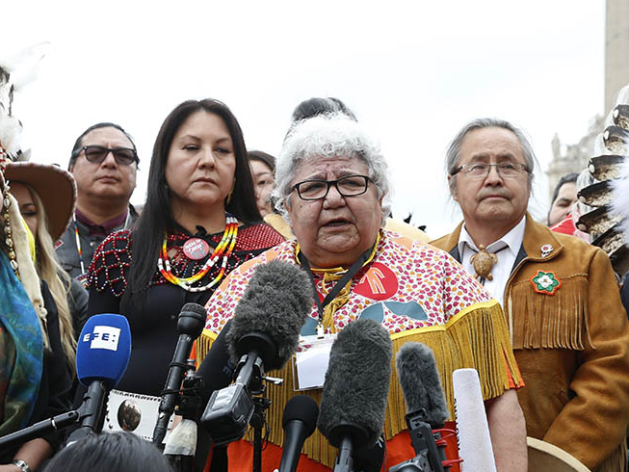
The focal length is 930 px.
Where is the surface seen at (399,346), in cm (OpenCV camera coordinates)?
(28, 36, 306)

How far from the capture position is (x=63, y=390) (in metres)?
3.99

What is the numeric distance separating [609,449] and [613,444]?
3 cm

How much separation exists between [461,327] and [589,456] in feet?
3.56

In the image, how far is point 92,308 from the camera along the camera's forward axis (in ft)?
13.8

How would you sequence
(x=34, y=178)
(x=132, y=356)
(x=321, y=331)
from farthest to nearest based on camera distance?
(x=34, y=178) → (x=132, y=356) → (x=321, y=331)

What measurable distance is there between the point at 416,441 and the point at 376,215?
50.3 inches

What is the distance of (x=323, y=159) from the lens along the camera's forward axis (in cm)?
334

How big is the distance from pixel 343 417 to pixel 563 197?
609cm

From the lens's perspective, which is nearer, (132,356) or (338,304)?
(338,304)

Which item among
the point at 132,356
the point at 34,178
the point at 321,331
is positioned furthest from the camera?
the point at 34,178

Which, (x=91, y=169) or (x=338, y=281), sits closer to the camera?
(x=338, y=281)

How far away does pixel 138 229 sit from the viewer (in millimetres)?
4345

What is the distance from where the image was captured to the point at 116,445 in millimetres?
1854

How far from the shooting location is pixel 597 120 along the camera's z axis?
55.0ft

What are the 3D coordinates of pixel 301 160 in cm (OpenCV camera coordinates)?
(-5, -27, 339)

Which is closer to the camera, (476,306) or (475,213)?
(476,306)

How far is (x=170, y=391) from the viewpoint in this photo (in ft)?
7.65

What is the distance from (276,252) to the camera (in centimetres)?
351

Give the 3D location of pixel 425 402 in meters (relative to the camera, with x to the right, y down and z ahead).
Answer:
(0.28, 0.43, 2.38)

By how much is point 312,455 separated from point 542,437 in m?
1.34

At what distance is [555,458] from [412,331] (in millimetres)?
893

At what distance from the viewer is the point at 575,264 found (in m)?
4.17
